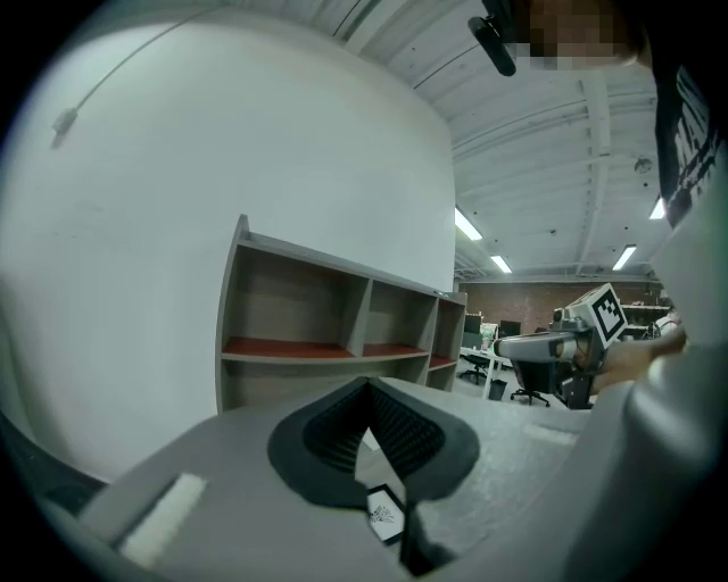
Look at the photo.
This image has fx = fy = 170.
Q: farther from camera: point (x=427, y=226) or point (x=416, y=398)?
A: Point (x=427, y=226), by depth.
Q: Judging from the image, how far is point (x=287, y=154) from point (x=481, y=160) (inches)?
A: Best guess: 78.6 in.
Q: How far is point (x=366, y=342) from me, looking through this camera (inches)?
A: About 22.8 in.
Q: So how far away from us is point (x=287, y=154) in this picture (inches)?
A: 15.8 in or so.
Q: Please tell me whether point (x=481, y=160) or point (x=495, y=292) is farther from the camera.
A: Point (x=495, y=292) is further away.
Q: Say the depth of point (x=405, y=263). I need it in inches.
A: That's 26.5 in.
